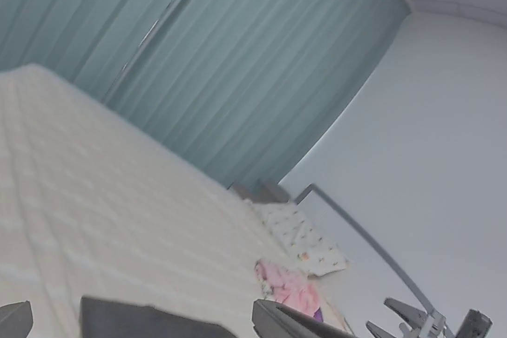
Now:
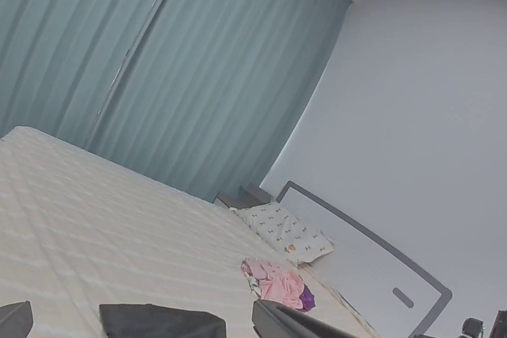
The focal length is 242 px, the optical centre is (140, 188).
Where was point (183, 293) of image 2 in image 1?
[193, 291]
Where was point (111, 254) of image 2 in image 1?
[111, 227]
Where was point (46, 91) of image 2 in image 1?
[70, 35]
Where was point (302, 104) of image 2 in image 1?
[341, 106]
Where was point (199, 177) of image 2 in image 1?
[218, 160]
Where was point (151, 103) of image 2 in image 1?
[183, 69]
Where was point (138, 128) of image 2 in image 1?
[164, 94]
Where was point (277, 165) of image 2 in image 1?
[302, 164]
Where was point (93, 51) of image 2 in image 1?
[130, 1]
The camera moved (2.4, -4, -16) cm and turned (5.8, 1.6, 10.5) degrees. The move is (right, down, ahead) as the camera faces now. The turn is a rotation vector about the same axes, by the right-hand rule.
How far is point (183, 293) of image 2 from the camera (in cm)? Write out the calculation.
In image 1: (193, 291)
Lens distortion: too large to triangulate
Depth ≈ 63.7 cm
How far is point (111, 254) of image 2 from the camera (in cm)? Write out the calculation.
In image 1: (111, 227)
Lens distortion: small
Without the rotation = (111, 227) rotated by (-5.8, -1.6, -10.5) degrees = (113, 258)
Shift in y = 258 − 254 = 4 px, too small to triangulate
Depth ≈ 64.9 cm
